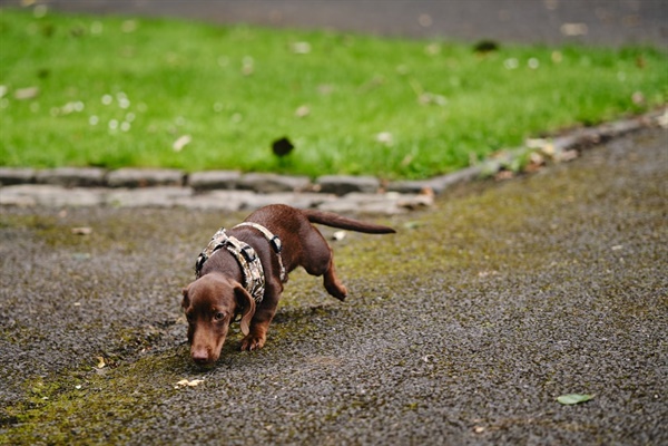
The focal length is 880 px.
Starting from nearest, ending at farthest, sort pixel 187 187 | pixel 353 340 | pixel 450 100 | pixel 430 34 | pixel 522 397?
pixel 522 397 < pixel 353 340 < pixel 187 187 < pixel 450 100 < pixel 430 34

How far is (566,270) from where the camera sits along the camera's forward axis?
4312 millimetres

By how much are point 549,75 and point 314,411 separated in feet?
17.4

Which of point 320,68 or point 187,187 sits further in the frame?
point 320,68

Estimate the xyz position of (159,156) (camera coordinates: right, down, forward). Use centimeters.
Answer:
(-126, -48, 636)

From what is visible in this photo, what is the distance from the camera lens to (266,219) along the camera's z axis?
393cm

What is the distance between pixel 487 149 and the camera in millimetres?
6168

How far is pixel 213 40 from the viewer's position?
9.20 m

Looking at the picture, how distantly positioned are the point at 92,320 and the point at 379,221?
1.91m

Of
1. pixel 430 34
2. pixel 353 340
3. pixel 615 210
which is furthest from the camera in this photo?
pixel 430 34

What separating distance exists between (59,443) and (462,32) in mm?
7155

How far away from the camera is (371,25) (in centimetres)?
971

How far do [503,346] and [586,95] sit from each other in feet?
13.2

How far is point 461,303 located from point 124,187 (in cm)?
304

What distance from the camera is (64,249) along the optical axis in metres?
5.09

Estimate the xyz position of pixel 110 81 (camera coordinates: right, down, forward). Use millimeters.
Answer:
(-2024, -1277, 7977)

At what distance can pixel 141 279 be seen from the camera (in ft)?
15.0

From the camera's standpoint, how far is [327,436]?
2908mm

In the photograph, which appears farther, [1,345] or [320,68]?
[320,68]

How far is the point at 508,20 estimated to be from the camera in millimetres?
9586

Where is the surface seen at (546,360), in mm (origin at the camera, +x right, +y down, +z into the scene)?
(813, 527, 3373)

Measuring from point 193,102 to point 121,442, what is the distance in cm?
486

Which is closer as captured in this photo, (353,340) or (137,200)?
(353,340)
